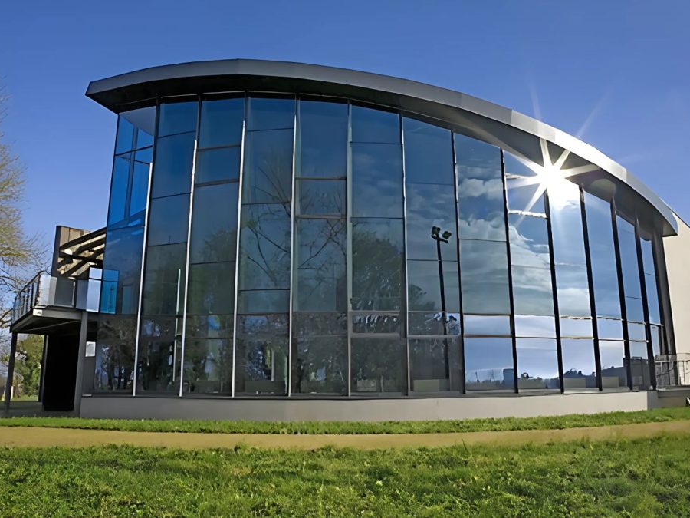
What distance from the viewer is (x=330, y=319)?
17.3 meters

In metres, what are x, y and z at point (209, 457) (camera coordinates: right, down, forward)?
(-2.29, 3.36, 10.14)

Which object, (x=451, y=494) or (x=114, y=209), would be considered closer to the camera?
(x=451, y=494)

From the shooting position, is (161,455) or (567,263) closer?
(161,455)

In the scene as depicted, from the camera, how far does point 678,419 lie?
708 inches

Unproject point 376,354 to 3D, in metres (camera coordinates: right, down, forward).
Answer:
(0.91, 2.78, 17.28)

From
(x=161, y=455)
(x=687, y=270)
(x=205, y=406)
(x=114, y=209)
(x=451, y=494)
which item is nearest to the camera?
(x=451, y=494)

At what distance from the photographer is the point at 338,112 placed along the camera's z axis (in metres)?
18.9

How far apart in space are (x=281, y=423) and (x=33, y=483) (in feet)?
25.2

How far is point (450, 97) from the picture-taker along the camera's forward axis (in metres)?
18.9

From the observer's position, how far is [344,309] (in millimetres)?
17382

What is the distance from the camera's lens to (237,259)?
17.9 metres

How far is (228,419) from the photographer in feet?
55.2

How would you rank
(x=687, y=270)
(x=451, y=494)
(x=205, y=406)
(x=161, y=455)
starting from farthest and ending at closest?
(x=687, y=270)
(x=205, y=406)
(x=161, y=455)
(x=451, y=494)

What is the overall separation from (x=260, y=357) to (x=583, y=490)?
1112 cm

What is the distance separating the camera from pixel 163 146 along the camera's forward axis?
1976 cm

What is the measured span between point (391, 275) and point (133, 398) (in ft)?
27.9

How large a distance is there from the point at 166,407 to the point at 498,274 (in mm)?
10951

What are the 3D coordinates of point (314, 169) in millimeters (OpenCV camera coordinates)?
(-934, -2757, 18470)

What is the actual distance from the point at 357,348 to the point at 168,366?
5815 mm

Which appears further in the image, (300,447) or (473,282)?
(473,282)

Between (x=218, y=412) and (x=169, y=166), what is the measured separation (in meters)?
8.11

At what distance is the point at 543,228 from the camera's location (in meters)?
20.5
